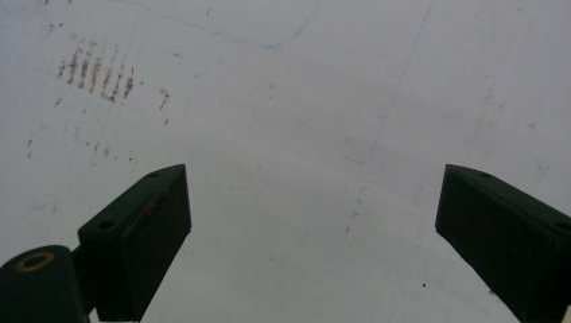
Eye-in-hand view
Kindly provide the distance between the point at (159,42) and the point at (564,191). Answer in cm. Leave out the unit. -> 28.8
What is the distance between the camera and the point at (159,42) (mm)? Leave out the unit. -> 225
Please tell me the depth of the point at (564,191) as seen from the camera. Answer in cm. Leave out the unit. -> 17.0
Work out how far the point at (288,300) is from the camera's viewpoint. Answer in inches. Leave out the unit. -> 7.9
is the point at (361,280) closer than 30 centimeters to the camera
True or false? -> True.
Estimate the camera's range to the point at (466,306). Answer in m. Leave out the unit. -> 0.179
